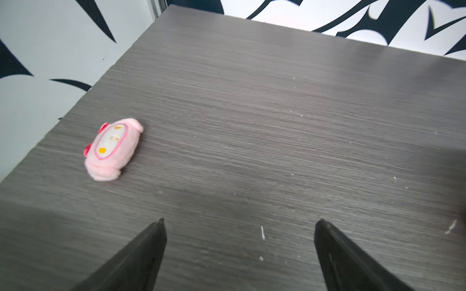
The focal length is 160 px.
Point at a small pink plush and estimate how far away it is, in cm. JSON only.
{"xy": [109, 153], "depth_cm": 15.0}
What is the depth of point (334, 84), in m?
0.266
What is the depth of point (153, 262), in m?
0.085
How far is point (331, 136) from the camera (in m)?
0.207
